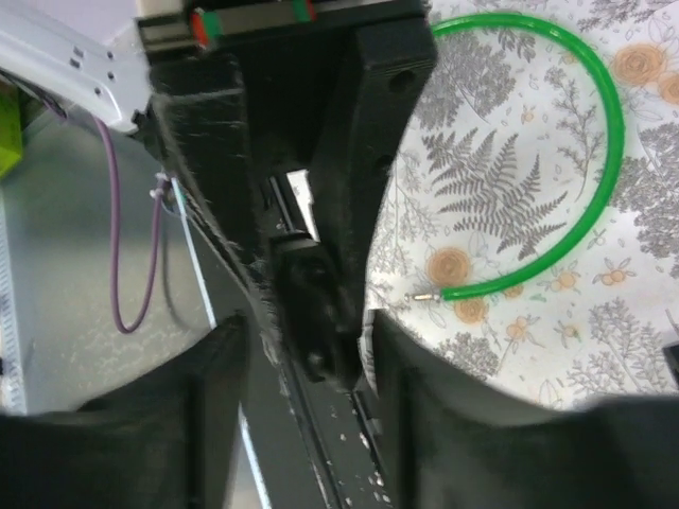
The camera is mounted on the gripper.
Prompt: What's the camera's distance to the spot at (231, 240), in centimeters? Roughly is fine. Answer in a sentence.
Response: In camera coordinates, the spot at (231, 240) has a depth of 15 cm.

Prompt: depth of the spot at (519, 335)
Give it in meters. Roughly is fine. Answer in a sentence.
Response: From the viewpoint of this photo, the spot at (519, 335) is 0.40 m away.

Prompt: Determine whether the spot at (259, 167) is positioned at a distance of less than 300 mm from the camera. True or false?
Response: true

